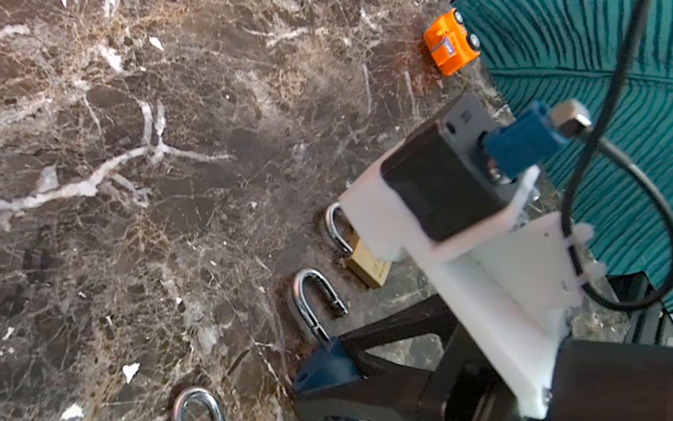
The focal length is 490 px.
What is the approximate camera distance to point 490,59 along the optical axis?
63.0 cm

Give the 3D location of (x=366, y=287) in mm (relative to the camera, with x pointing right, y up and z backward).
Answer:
(15, -44, -309)

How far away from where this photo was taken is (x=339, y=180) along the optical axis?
327 mm

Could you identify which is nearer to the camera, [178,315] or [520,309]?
[520,309]

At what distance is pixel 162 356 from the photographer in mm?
199

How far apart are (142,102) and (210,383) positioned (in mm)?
134

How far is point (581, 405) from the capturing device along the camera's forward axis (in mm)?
178

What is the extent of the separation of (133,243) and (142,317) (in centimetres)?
3.2

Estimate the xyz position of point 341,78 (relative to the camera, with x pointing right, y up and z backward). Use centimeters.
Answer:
(-0.1, 8.5, -36.9)

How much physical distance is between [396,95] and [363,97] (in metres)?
0.043

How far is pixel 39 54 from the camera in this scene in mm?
207

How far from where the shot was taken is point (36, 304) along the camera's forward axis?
16.8 cm

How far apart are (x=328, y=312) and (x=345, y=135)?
4.79 inches

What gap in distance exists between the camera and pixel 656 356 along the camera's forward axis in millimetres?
186

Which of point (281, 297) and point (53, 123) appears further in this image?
point (281, 297)

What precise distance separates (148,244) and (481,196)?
0.449ft

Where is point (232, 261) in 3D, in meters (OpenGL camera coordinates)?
(-0.053, -0.024, -0.244)

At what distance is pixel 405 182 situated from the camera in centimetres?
16.4

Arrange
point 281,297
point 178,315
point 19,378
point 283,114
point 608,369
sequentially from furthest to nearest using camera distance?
point 283,114 → point 281,297 → point 178,315 → point 608,369 → point 19,378

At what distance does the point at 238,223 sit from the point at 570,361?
0.151 metres

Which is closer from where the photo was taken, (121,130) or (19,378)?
(19,378)

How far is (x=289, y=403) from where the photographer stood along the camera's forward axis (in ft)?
0.780

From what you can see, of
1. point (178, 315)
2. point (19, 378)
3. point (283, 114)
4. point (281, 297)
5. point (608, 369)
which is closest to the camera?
point (19, 378)
